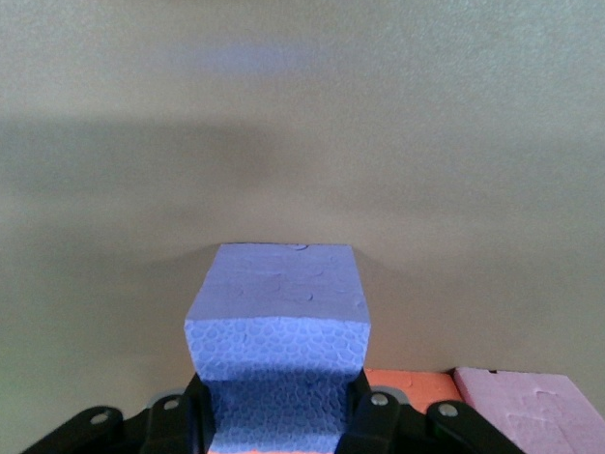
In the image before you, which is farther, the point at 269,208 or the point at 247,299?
the point at 269,208

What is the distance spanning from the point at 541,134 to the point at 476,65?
0.132 feet

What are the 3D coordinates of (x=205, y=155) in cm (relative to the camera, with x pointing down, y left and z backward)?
(-3.1, 4.1, -15.9)

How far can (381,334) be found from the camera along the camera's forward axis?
0.618 ft

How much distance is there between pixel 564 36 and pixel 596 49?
0.045ft

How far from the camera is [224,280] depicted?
0.137 metres

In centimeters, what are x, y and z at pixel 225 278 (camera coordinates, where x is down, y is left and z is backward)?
(1.9, 2.8, -13.9)

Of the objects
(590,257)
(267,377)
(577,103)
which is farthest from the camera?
(590,257)

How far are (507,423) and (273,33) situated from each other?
19.3 centimetres

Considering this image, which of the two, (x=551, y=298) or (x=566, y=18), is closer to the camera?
(x=566, y=18)

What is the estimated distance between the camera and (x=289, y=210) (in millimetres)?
166

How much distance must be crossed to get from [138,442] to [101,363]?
0.119 meters

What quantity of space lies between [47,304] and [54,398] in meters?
0.064

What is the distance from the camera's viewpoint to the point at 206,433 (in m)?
0.125

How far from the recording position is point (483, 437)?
0.310 feet

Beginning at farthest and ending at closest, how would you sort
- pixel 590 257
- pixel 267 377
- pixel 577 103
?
1. pixel 590 257
2. pixel 577 103
3. pixel 267 377

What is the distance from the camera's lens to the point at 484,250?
0.556 ft

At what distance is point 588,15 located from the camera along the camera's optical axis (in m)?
0.135

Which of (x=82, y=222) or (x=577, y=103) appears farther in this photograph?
(x=82, y=222)

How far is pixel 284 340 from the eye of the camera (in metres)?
0.117

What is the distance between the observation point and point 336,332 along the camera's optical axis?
4.56 inches

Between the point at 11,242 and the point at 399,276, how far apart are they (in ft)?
0.609

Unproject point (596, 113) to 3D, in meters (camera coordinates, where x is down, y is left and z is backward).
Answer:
(-0.045, -0.118, -0.146)
